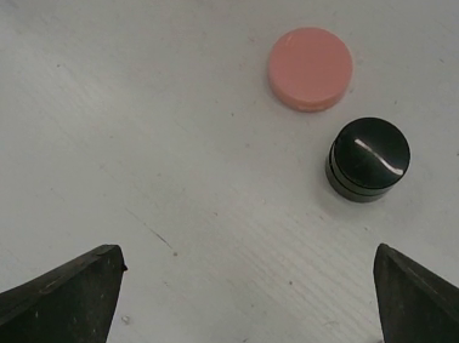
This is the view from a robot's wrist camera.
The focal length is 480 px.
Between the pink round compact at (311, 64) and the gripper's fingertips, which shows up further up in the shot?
the pink round compact at (311, 64)

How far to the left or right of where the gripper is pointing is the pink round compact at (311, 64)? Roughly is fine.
3 centimeters right

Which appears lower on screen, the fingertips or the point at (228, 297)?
the point at (228, 297)

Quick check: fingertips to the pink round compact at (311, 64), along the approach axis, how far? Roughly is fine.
18 centimeters

